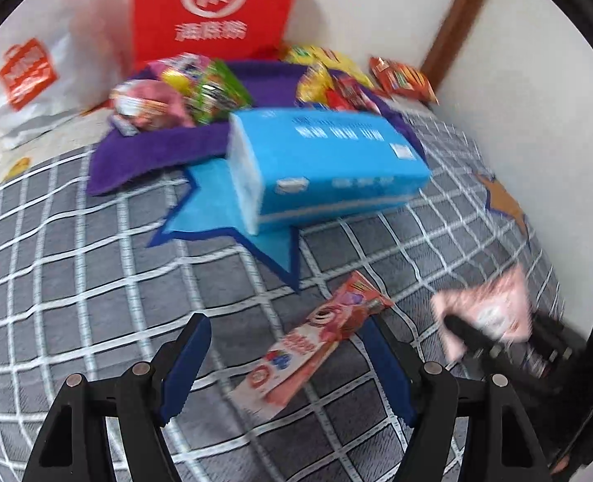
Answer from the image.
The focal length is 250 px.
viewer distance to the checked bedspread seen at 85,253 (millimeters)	141
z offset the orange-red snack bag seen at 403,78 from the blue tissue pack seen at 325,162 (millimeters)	301
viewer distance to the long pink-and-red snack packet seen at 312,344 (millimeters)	124
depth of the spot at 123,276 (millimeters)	141
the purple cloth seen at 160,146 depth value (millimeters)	172
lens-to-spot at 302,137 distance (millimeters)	165
